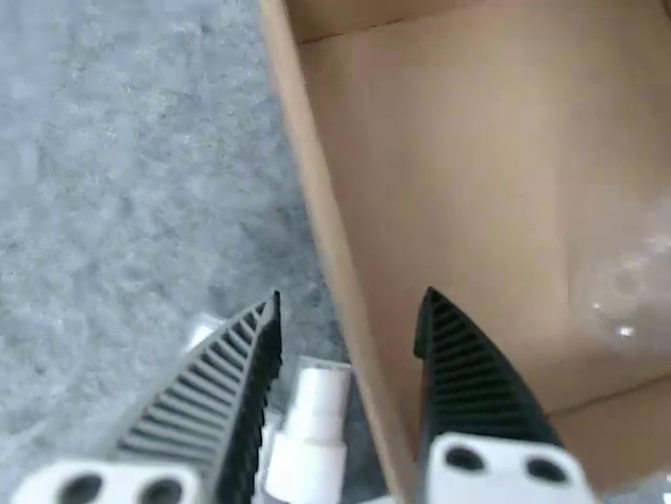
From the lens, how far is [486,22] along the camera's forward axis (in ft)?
0.729

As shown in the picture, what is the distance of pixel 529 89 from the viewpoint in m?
0.220

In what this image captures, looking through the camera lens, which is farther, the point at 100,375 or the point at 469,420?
the point at 100,375

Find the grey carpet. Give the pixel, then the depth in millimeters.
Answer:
[105, 156], 218 millimeters

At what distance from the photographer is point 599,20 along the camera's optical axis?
22.2cm

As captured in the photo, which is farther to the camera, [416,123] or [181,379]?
[416,123]

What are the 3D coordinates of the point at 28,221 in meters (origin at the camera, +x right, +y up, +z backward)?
(-0.138, 0.016, -0.215)

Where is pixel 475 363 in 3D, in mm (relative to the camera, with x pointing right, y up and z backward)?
(30, -23, -102)

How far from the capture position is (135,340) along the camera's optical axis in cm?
20.9

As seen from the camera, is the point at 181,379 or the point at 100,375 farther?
the point at 100,375

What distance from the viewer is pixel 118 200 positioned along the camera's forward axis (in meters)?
0.216

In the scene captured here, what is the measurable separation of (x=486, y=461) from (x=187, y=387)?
0.189ft

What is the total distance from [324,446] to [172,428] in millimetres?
86

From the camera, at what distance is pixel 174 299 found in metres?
0.211

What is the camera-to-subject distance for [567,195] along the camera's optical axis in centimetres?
21.7

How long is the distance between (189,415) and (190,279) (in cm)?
13.0

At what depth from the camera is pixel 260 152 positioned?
21.8 cm

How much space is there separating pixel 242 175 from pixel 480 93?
11.7 centimetres
